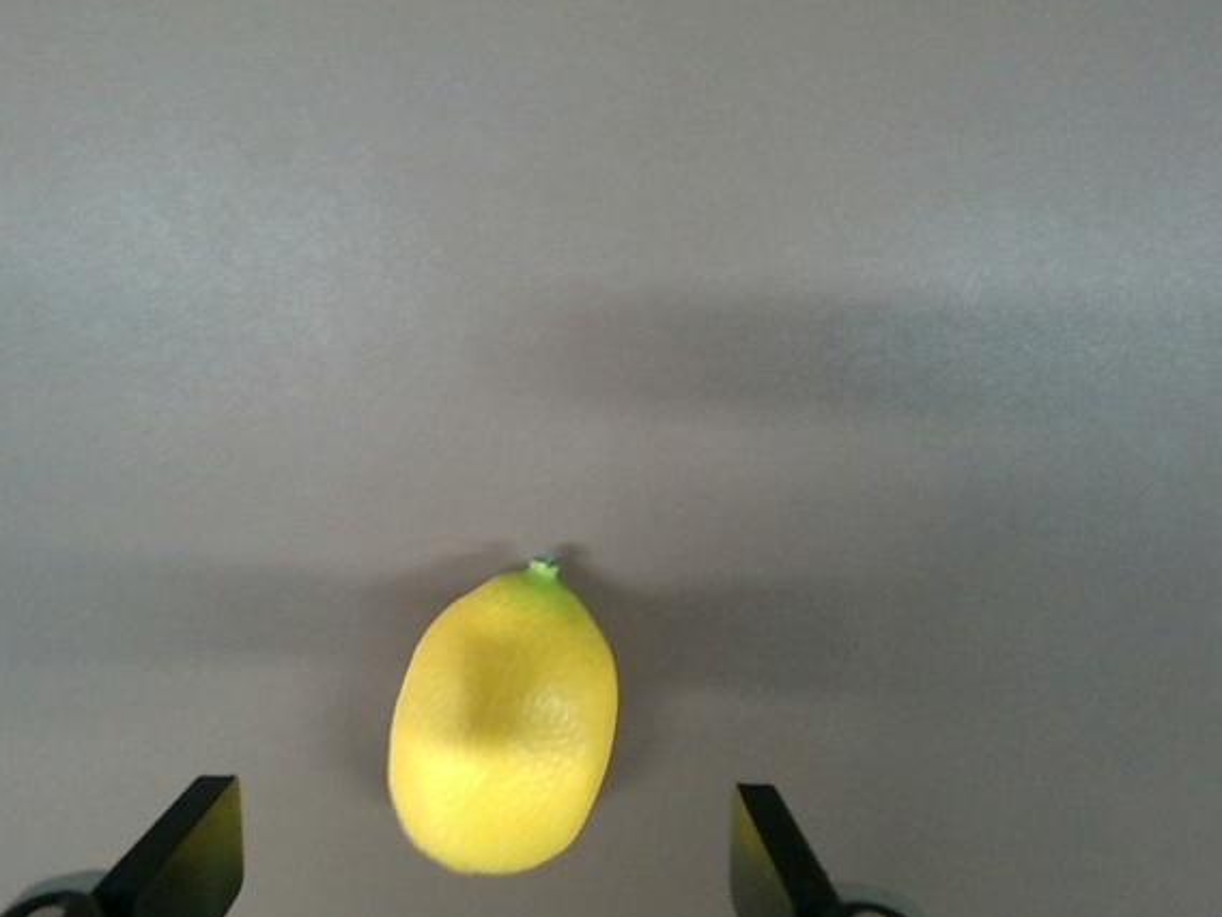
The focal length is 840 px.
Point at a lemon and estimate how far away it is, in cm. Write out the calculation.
Pixel: (500, 722)
Opposite edges: (474, 873), (537, 561)
Size in pixels = sqrt((537 - 474)^2 + (873 - 561)^2) = 318 px
Actual size ≈ 8.7 cm
Depth = focal length * actual size / size in pixels = 840 * 8.7 / 318 = 23.0 cm
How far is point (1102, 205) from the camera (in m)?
0.238
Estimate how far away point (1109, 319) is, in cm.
24.5
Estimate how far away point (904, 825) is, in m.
0.280
